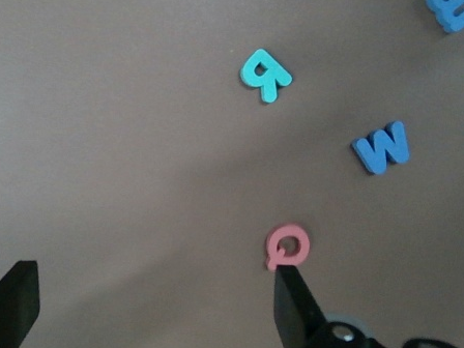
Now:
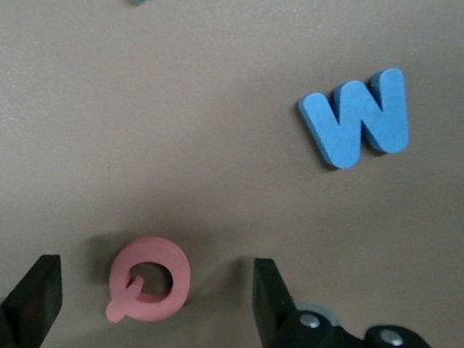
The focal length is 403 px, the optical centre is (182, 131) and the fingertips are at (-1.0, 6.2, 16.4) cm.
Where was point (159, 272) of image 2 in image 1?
[292, 240]
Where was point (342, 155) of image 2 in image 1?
[377, 167]
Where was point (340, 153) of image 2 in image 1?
[376, 166]
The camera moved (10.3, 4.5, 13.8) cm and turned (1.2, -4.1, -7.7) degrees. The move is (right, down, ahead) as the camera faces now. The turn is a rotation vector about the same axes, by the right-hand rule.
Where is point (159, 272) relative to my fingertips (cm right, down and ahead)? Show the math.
Same point in image 1: (292, 240)
Lens distortion: small
Corrected for the turn = (292, 240) rotated by (-1.2, 4.1, 7.7) degrees = (308, 268)
Parallax in x = 308 - 159 = 149 px
Pixels from centre = 308 - 182 = 126 px
Depth = (focal length * move right - pixels from centre * move ahead) / parallax = (403 * 10.3 - 126 * 13.8) / 149 = (4150.9 - 1738.8) / 149 = 2412.1 / 149 = 16.2 cm
Right of the camera = (x - centre x) * depth / focal length = (159 - 182) * 16.2 / 403 = -0.9 cm
Down from the camera = (y - centre y) * depth / focal length = (272 - 131) * 16.2 / 403 = 5.7 cm
Offset = (right, down, depth) - fingertips = (-0.9, 5.7, 16.2) - (-1.0, 6.2, 16.4) = (0.1, -0.5, -0.2) cm
Would the fingertips close on that exact spot? yes
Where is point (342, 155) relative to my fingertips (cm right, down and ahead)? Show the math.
Same point in image 1: (377, 167)
Lens distortion: too large to triangulate
Depth by eye: about 14.9 cm
Right of the camera = (x - centre x) * depth / focal length = (342 - 182) * 14.9 / 403 = 5.9 cm
Down from the camera = (y - centre y) * depth / focal length = (155 - 131) * 14.9 / 403 = 0.9 cm
Offset = (right, down, depth) - fingertips = (5.9, 0.9, 14.9) - (-1.0, 6.2, 16.4) = (6.9, -5.3, -1.5) cm
Would the fingertips close on that exact spot? no
